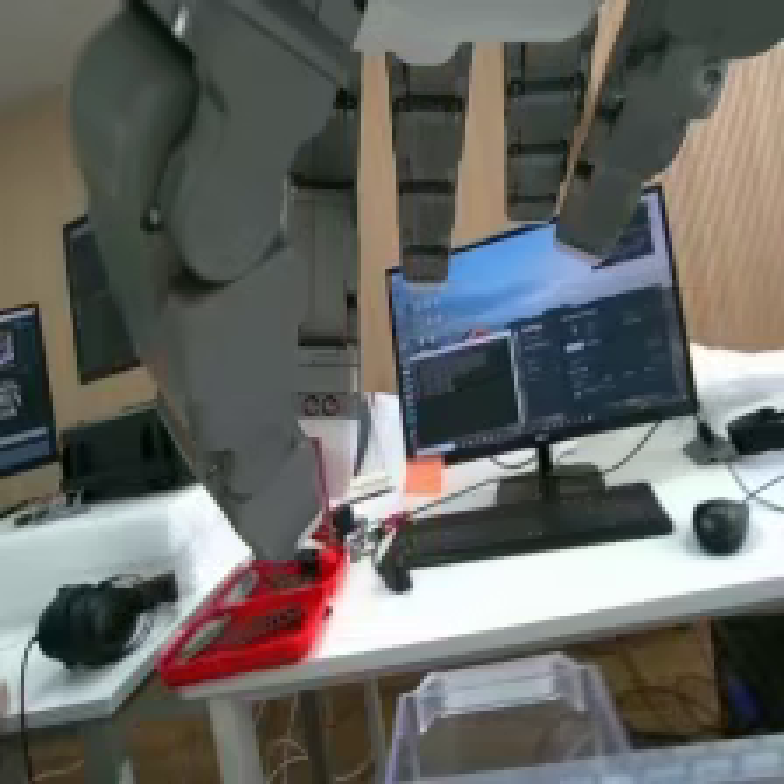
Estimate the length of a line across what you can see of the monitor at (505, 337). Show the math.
Actual size ≈ 53.6 cm
Edges: (395, 362), (676, 300)
Size in pixels = √((676 - 395)² + (362 - 300)²) = 288 px
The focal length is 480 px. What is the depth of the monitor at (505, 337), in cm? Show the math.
Depth = focal length · actual size / size in pixels = 480 · 53.6 / 288 = 89.3 cm
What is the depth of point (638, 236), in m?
0.887
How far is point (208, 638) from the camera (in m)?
0.670
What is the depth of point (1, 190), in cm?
242.0
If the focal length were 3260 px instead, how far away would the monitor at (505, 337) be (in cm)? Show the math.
Depth = focal length · actual size / size in pixels = 3260 · 53.6 / 288 = 606.7 cm
